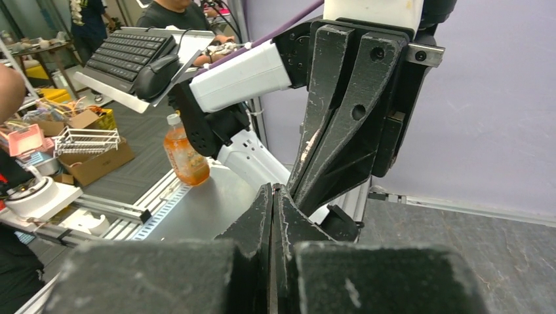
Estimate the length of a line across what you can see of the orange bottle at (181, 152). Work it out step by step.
Actual size: about 16.8 cm
Edges: (168, 131), (201, 183)
Size in the image = sqrt((201 - 168)^2 + (183 - 131)^2) = 62 px
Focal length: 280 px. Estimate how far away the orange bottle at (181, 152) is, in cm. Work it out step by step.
Depth = focal length * actual size / size in the image = 280 * 16.8 / 62 = 75.9 cm
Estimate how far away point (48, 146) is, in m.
2.199
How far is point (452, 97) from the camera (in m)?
0.561
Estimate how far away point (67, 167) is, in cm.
220.2
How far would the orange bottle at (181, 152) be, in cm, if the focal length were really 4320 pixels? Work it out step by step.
Depth = focal length * actual size / size in the image = 4320 * 16.8 / 62 = 1170.6 cm
